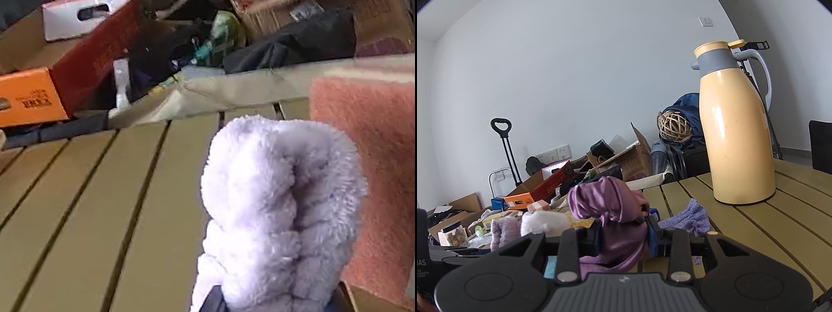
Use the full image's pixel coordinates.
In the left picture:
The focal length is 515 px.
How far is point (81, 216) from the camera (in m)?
0.37
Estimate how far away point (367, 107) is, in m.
0.20
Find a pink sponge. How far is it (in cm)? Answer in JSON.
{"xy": [384, 160], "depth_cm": 19.9}
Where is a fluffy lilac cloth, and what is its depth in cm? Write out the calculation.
Position in the image: (281, 235)
Opposite edges: (197, 273), (337, 286)
Apparent span = √((337 - 197)² + (286 - 273)²) = 141 px
True span ≈ 4.0 cm
Distance from the camera = focal length × true span / apparent span = 515 × 4.0 / 141 = 14.6 cm
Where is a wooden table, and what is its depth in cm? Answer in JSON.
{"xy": [74, 208], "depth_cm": 38.2}
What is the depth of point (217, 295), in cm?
13.3
